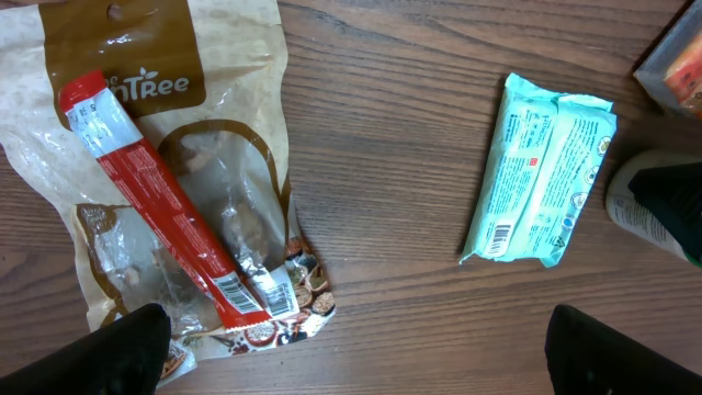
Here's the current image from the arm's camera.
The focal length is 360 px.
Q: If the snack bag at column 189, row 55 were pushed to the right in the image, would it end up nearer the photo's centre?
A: yes
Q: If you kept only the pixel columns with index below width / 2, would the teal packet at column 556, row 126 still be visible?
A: no
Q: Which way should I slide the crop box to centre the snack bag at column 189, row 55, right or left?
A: left
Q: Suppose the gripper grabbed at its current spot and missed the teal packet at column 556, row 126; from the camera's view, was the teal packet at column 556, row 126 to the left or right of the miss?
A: right
